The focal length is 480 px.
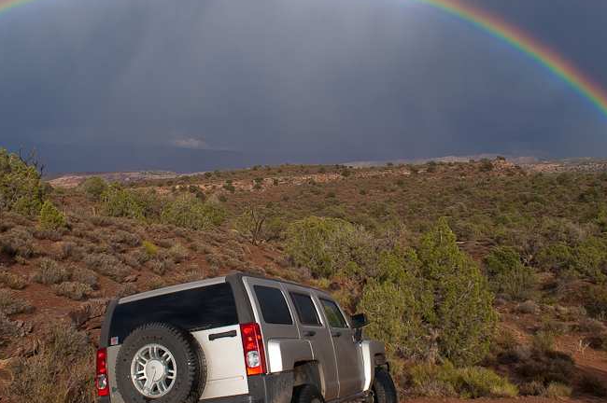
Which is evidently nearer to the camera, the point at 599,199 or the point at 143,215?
the point at 143,215

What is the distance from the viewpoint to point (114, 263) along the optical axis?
15.1 m

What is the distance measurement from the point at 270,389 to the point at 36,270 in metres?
10.5

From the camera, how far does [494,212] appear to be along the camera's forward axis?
50.6 metres

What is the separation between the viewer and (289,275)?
24.0m

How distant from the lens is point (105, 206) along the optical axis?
28980mm

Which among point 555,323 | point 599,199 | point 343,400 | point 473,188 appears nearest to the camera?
point 343,400

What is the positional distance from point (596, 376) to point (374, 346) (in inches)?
407

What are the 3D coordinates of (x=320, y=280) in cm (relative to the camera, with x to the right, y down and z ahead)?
(88, 423, 2601)

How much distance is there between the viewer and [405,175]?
3106 inches

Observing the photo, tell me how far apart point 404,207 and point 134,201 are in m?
34.5

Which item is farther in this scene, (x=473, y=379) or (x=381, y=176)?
(x=381, y=176)

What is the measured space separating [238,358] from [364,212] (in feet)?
166

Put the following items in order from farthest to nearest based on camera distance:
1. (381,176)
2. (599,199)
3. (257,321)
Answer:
1. (381,176)
2. (599,199)
3. (257,321)

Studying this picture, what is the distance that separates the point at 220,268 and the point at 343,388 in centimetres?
1434

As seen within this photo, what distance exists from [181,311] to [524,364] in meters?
14.9

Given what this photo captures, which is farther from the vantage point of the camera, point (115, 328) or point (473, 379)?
point (473, 379)

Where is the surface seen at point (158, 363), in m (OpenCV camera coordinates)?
(-1.41, 1.57, 4.59)

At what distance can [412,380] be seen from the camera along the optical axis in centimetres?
1283

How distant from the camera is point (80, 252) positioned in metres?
15.0

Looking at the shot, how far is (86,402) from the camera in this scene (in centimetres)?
683

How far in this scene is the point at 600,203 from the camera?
48.3 m

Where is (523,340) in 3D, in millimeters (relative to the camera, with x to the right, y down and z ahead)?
(8787, 5614, 20178)
